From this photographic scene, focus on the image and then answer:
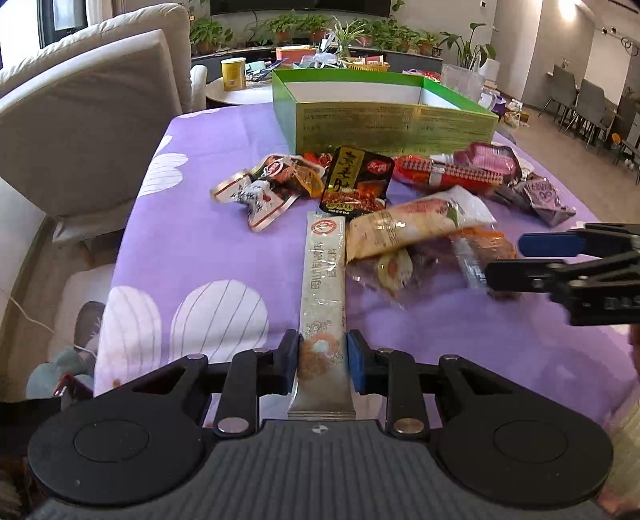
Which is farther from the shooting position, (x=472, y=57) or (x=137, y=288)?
(x=472, y=57)

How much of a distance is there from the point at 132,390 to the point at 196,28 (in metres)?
2.63

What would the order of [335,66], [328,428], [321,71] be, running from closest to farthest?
[328,428] < [321,71] < [335,66]

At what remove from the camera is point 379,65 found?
964 mm

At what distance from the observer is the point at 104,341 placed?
0.15 m

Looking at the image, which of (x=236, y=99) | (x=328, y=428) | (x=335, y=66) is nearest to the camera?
(x=328, y=428)

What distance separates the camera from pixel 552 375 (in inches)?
5.91

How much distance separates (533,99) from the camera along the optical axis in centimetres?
304.3

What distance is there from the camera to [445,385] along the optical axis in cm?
8.1

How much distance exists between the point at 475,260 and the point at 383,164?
11.9 centimetres

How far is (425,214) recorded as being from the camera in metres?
0.20

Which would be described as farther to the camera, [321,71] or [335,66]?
[335,66]

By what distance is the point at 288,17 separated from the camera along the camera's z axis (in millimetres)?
1820

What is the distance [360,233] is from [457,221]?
0.229ft

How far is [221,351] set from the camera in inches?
6.35

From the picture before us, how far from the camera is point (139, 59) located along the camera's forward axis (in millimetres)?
377

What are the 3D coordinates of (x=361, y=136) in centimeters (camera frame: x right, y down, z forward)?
(4.6, -14.6, 30.8)

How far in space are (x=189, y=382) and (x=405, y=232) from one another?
166mm

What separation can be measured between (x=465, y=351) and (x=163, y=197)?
0.952 ft

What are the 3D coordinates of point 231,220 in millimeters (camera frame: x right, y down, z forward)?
(-73, -40, 241)

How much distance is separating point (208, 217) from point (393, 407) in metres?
0.22

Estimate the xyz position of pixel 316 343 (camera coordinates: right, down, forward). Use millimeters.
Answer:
(-1, 36, 141)

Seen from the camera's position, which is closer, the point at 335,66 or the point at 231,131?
the point at 231,131
